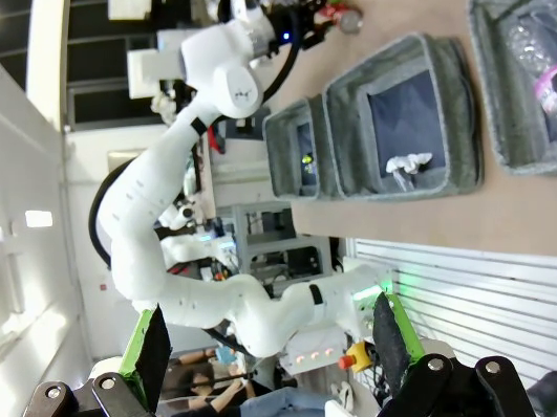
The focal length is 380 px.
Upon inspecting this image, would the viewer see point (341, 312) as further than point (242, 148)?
No

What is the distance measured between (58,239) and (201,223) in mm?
3030

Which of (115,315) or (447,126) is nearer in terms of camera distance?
(447,126)

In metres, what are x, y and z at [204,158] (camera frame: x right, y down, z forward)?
(-0.484, -0.326, 2.466)

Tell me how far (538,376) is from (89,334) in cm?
626.8

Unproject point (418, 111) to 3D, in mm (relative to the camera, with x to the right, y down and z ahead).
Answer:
(226, -156, 582)

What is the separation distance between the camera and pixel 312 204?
1018 millimetres

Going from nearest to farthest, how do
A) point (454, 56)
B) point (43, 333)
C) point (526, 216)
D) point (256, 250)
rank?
point (526, 216)
point (454, 56)
point (256, 250)
point (43, 333)

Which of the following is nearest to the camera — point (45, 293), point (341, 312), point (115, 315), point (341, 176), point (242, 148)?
point (341, 176)

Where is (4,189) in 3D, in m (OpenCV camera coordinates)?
(-2.440, -0.179, 2.826)

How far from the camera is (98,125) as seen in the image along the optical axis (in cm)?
527.6

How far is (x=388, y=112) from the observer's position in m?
0.655

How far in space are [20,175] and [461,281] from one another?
13.085 ft

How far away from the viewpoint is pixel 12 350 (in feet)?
7.274

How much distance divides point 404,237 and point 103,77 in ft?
18.691

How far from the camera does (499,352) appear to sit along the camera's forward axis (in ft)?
2.033

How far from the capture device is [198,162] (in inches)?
98.42

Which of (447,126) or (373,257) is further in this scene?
(373,257)

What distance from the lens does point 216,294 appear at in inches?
32.41

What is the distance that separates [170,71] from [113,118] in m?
1.584

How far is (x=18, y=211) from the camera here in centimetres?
314.0

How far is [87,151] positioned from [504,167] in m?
5.912

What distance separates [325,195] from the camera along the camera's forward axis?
0.793 metres
